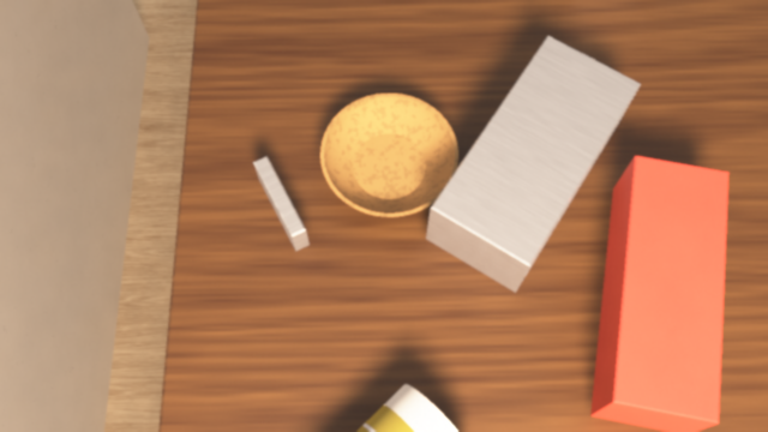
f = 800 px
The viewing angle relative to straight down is 22 degrees.
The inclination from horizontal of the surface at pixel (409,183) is 1 degree.
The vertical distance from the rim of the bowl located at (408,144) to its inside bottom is 1.7 cm.
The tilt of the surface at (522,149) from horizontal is 0 degrees.
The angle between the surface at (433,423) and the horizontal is 3 degrees.
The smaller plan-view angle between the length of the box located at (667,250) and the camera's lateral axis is 79 degrees.
